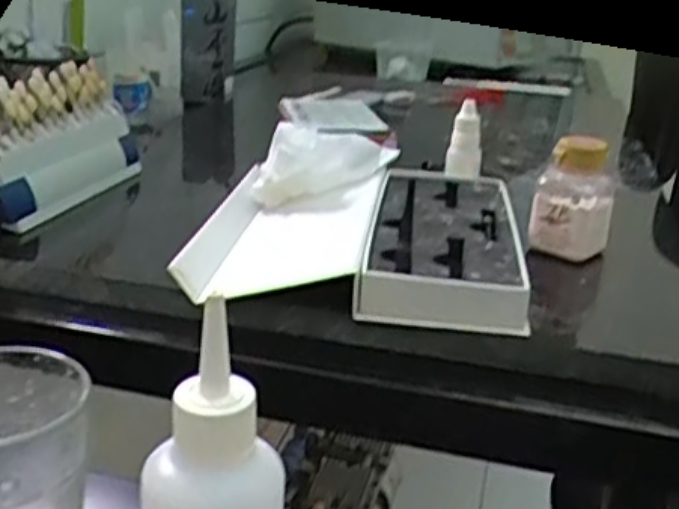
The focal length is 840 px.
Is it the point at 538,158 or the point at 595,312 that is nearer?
the point at 595,312

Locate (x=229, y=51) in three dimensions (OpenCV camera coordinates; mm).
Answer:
(-137, -253, 1048)

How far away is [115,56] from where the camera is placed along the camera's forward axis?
90.4 cm

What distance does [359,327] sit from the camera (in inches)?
17.08

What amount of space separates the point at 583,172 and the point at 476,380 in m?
0.183

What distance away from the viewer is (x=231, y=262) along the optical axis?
1.565 ft

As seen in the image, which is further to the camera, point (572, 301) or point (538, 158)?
point (538, 158)

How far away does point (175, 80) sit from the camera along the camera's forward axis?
3.195ft

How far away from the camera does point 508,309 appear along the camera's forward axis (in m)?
0.421

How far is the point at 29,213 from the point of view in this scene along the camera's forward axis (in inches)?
20.95

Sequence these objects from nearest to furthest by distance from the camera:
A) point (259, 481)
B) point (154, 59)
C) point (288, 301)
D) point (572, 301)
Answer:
point (259, 481), point (288, 301), point (572, 301), point (154, 59)

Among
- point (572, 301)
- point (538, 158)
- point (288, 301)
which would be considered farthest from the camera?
point (538, 158)

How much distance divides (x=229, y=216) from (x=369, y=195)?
0.304ft

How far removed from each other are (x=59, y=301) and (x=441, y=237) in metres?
0.223

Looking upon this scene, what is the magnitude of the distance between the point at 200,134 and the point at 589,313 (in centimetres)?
65.1

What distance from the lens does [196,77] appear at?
103.2 cm

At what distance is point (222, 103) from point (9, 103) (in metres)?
0.529

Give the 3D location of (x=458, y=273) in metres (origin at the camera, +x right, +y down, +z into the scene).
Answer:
(0.063, 0.010, 0.449)

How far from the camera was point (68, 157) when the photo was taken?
590mm

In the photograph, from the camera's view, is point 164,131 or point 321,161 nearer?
point 321,161

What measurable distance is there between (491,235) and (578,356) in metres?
0.117

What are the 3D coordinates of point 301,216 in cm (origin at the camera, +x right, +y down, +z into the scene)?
(-2.4, -2.4, 53.1)

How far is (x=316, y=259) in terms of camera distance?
453 millimetres
